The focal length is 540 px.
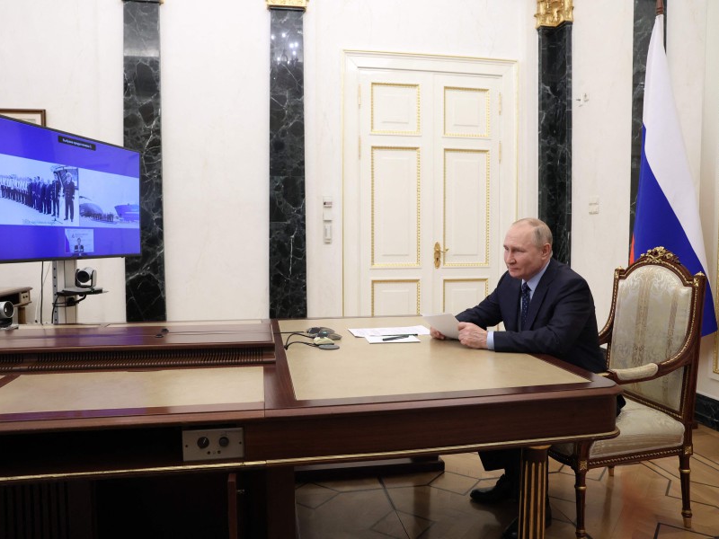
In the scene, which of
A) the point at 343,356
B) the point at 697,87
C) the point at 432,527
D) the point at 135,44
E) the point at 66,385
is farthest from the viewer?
the point at 135,44

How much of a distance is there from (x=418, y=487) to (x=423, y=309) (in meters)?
2.52

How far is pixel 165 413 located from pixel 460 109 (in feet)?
14.4

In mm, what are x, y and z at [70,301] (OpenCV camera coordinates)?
(-1294, 143, 2434)

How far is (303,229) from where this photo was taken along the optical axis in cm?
468

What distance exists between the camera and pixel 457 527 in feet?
7.21

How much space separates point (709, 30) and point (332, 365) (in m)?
3.26

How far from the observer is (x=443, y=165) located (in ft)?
16.2

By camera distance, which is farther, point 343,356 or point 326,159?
point 326,159

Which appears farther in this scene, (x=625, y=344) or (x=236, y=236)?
(x=236, y=236)

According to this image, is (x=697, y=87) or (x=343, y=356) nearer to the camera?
(x=343, y=356)

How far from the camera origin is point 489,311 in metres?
2.48

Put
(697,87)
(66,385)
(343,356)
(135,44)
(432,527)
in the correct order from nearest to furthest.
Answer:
1. (66,385)
2. (343,356)
3. (432,527)
4. (697,87)
5. (135,44)

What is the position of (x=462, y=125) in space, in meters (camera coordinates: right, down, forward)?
(0.94, -1.32, 4.97)

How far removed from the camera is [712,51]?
3.27 meters

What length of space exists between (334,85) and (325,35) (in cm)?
44

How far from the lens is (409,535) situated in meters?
2.14

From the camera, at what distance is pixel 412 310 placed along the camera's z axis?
16.3 feet

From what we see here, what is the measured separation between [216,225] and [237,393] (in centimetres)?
348

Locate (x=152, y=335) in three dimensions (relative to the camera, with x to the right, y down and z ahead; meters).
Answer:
(-0.69, 0.22, 1.82)

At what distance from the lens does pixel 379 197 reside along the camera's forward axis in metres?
4.87

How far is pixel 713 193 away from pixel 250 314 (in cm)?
352

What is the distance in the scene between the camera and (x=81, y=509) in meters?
1.52
